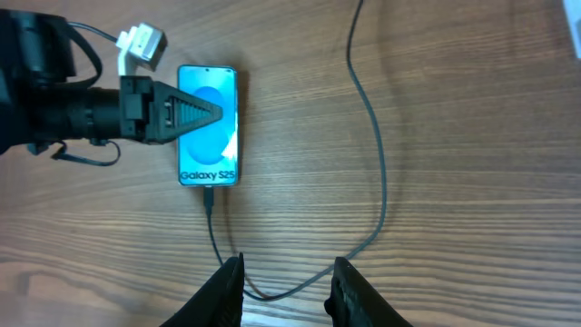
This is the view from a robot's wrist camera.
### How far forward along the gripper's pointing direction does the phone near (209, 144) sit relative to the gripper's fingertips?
approximately 26.2 centimetres

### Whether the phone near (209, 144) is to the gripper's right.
no

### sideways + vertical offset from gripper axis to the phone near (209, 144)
9.7 centimetres left and 5.7 centimetres down

